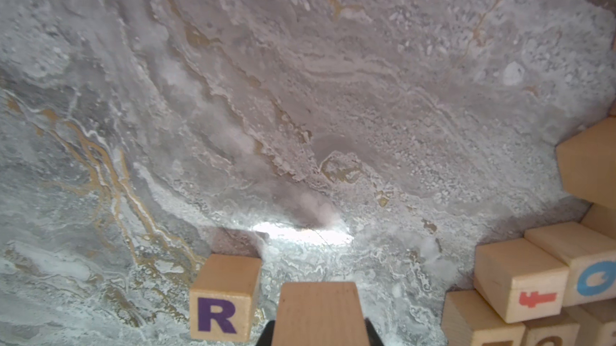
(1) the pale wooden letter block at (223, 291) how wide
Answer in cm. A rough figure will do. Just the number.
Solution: 3
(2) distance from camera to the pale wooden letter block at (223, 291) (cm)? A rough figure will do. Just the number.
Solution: 12
